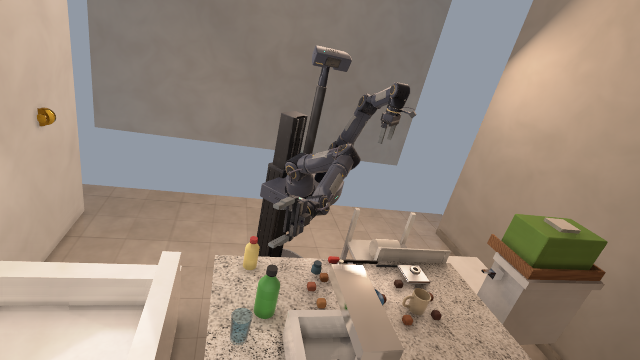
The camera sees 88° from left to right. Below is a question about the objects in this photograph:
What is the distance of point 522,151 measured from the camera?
2716 millimetres

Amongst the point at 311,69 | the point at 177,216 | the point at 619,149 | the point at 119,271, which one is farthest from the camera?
the point at 311,69

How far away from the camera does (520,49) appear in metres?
2.84

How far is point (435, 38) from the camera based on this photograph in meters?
4.70

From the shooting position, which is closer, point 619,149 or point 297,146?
point 297,146

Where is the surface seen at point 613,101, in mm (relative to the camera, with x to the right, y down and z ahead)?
(1875, -501, 2107)

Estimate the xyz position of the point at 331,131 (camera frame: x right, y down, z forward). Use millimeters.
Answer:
(174, -733, 4989)

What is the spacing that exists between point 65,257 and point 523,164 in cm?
345.6

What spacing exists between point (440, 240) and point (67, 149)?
11.081 ft

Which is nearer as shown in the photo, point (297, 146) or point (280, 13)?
point (297, 146)

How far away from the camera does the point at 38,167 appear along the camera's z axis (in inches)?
76.93

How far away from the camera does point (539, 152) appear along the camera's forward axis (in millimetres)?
2568

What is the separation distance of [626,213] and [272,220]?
83.54 inches

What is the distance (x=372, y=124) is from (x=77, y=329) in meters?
4.32

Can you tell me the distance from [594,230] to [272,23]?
153.29 inches

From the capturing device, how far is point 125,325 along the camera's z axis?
1630 millimetres

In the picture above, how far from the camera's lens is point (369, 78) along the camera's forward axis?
4755 mm

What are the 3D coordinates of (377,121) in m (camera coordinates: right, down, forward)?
(0.885, -0.900, 5.078)

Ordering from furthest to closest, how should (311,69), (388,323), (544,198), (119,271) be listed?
(311,69), (544,198), (119,271), (388,323)

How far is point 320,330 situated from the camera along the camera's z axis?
993 mm

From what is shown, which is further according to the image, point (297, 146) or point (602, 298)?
point (602, 298)

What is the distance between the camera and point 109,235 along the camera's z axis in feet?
8.15

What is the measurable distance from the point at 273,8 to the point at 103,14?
1.94m
